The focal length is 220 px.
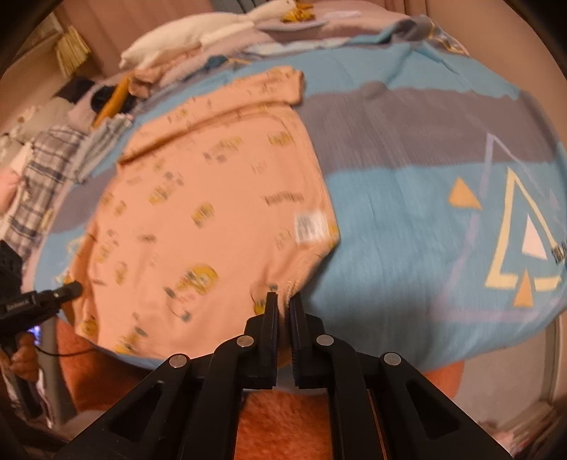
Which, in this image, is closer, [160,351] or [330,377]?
[330,377]

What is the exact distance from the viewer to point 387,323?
114mm

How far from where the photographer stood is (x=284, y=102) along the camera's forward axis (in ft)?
0.795

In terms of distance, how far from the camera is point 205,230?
18.0 centimetres

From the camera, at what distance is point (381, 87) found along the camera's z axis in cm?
21.5

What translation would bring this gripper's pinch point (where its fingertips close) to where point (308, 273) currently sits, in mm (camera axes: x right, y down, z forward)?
(14, -18, 1)

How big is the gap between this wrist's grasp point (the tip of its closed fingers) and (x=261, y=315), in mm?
34

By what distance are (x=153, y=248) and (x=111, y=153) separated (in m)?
0.474

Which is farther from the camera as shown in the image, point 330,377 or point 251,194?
point 251,194

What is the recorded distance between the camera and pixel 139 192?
0.247 m

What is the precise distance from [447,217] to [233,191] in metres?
0.181

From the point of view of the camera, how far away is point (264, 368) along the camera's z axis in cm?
6.6

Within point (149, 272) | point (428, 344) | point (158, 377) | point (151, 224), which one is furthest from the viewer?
point (151, 224)

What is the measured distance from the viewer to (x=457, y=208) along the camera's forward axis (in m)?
0.129

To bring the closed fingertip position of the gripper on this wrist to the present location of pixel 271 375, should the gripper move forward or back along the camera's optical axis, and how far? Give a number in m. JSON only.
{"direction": "back", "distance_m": 0.065}

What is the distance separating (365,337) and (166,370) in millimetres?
106

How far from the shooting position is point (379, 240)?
13.7cm

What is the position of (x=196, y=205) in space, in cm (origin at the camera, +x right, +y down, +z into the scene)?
(-8.3, -3.7, 19.8)

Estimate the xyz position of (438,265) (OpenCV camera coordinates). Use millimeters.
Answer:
(103, 15, 118)

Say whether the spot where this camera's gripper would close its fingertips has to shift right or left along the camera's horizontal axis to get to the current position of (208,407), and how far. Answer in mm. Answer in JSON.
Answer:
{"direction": "left", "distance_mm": 21}

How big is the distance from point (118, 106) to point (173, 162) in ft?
2.189

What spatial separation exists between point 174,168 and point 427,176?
11.01 inches

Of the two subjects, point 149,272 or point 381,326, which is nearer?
point 381,326

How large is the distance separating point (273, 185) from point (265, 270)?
0.074 m

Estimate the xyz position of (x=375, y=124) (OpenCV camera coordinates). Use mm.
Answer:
(97, -125, 189)

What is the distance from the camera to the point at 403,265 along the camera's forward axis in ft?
0.412

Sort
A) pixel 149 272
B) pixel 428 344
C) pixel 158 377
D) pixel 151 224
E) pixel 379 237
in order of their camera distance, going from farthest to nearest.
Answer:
pixel 151 224 → pixel 149 272 → pixel 379 237 → pixel 428 344 → pixel 158 377
